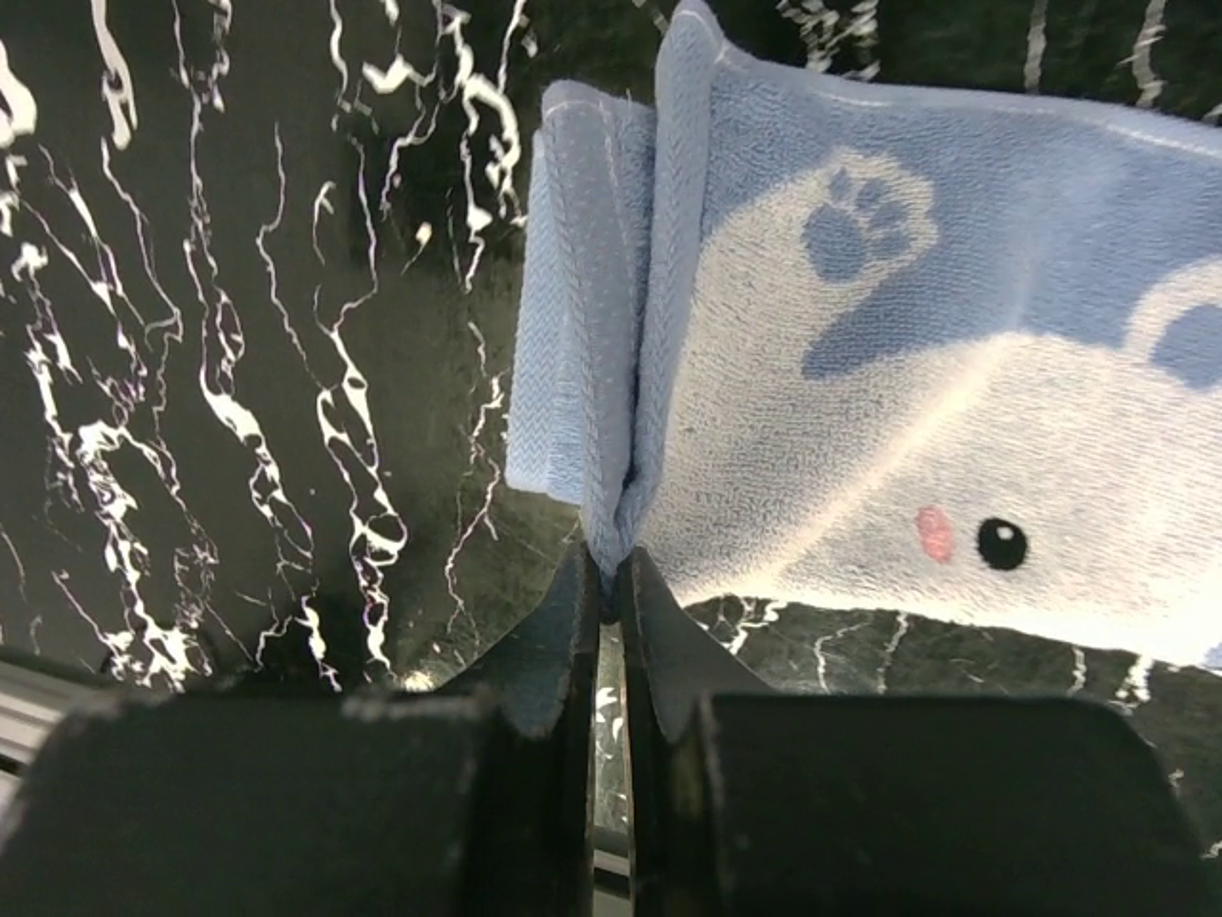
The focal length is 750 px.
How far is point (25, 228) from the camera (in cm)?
29.6
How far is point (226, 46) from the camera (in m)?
0.242
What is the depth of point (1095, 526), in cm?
19.9
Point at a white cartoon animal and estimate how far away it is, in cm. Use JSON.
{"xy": [1016, 478], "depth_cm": 20.0}
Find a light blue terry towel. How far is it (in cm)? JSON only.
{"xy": [867, 344], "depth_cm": 19.4}
